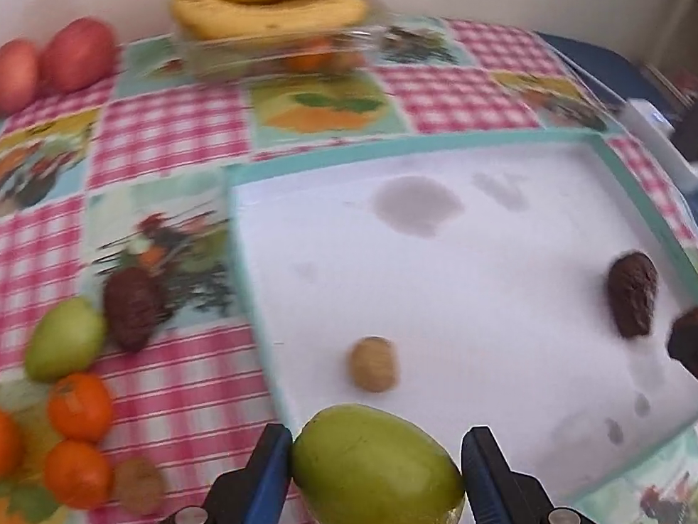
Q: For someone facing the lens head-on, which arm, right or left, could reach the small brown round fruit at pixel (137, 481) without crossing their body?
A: right
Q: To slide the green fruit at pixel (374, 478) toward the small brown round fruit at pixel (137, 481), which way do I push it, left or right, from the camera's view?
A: left
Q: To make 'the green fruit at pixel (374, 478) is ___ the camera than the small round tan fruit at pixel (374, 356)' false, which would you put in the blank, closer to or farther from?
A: farther from
